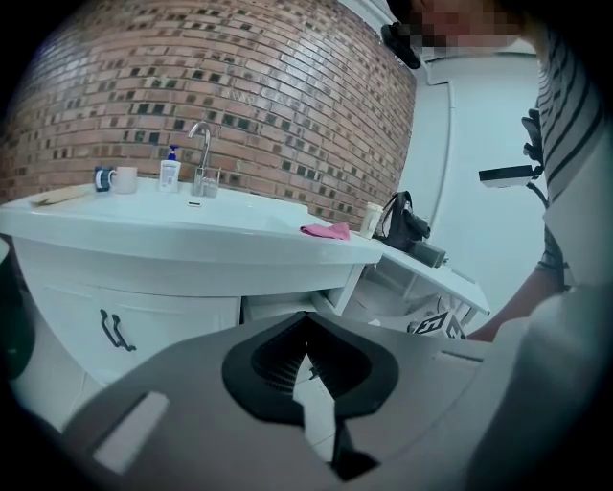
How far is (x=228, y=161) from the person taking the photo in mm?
520

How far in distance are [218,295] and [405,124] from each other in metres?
1.699

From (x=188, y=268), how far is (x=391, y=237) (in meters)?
0.905

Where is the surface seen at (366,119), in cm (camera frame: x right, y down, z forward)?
(39.0, -81.5, 73.2)

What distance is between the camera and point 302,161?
67.4 cm

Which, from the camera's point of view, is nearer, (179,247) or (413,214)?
(179,247)

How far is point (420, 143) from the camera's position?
925 mm

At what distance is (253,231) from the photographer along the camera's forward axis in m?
0.197

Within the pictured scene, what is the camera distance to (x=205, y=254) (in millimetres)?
169

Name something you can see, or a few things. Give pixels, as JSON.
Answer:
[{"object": "small bottle", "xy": [170, 173]}]

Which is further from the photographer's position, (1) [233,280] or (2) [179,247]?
(1) [233,280]

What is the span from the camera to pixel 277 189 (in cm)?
67.4

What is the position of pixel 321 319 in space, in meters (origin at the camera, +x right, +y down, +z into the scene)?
(0.010, 0.051, 0.091)

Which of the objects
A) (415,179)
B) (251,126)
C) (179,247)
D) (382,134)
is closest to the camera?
(179,247)

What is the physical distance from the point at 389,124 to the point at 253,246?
132.6cm

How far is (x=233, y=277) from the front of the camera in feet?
0.787

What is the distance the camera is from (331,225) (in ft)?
1.734

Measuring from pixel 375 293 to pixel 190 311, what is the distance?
89.6cm
